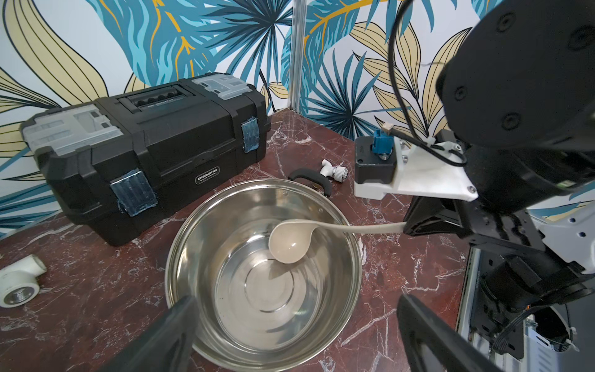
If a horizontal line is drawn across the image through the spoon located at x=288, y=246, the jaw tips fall below it.
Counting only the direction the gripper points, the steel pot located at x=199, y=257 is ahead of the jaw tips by 18 cm.
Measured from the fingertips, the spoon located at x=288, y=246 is 30 cm away.
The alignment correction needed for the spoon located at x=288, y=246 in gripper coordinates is 2 cm left and 18 cm down.
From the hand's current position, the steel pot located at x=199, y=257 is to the left.
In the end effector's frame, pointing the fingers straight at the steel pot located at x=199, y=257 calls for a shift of 15 cm left and 15 cm down.
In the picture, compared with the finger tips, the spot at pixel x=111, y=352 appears lower.
